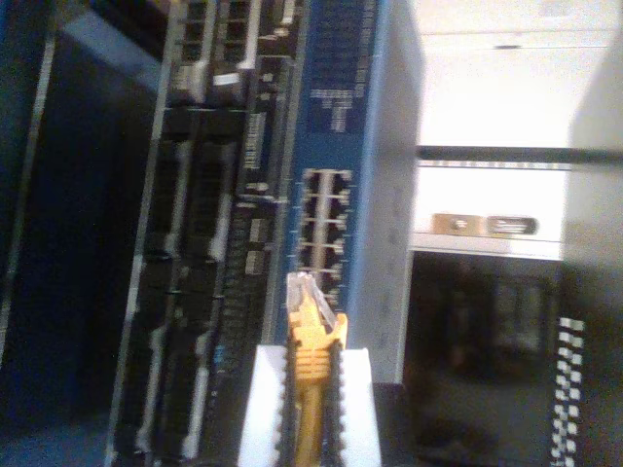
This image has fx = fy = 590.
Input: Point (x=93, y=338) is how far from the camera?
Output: Approximately 0.50m.
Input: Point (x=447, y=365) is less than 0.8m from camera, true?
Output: No.
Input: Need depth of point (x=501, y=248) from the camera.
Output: Approximately 2.29m.
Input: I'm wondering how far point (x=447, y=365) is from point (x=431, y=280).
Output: Approximately 0.29m.
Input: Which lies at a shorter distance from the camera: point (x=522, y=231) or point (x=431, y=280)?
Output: Point (x=431, y=280).
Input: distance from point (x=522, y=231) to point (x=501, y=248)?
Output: Approximately 0.10m.
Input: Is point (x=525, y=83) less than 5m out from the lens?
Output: Yes.
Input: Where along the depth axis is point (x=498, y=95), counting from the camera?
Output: Approximately 2.62m.
